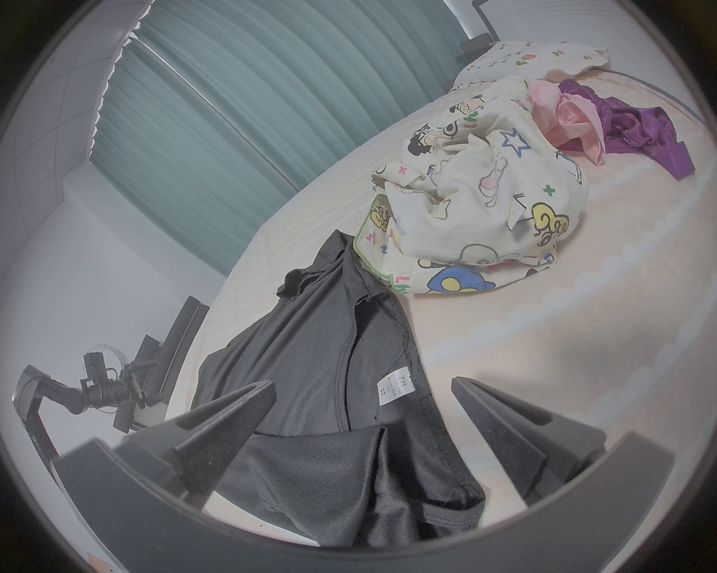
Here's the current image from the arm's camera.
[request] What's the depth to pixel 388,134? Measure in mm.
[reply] 703 millimetres
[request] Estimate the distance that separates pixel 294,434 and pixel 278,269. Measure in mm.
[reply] 375 millimetres
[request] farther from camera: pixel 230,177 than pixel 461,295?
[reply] yes
